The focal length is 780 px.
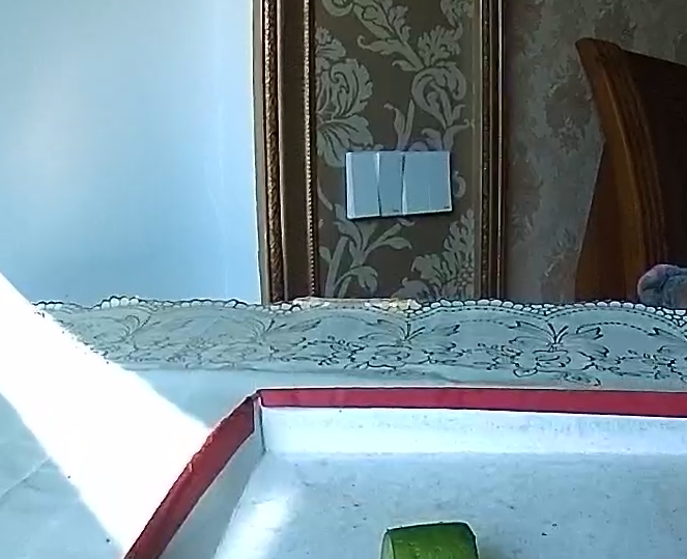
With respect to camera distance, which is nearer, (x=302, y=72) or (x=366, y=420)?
(x=366, y=420)

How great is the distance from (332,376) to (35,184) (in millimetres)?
540

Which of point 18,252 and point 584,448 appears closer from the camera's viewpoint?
point 584,448

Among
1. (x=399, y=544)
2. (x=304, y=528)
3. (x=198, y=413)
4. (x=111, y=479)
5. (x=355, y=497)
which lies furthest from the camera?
(x=198, y=413)

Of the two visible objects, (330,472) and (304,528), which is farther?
(330,472)

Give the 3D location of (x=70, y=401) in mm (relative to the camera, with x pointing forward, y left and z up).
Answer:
(498, 185, -76)

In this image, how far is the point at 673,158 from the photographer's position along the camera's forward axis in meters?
1.32

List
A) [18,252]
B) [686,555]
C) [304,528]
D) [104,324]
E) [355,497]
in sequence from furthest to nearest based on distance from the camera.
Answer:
1. [18,252]
2. [104,324]
3. [355,497]
4. [304,528]
5. [686,555]

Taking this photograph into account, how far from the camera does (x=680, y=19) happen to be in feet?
4.82

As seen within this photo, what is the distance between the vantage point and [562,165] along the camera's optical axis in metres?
1.31

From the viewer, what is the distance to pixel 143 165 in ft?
3.07

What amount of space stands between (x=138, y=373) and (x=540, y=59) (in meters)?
0.96

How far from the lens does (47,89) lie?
867 millimetres

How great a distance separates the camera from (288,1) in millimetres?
932

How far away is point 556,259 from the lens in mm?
1330

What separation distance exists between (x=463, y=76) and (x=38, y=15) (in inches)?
23.39

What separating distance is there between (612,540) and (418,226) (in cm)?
82.5

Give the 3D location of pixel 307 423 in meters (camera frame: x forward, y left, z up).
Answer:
(0.397, 0.019, -0.074)

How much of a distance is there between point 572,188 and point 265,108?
629 millimetres

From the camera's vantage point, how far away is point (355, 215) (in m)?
1.04

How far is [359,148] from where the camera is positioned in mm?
1029

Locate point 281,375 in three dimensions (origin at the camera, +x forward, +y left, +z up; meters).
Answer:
(0.531, 0.043, -0.065)

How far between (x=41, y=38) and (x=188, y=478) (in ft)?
2.39
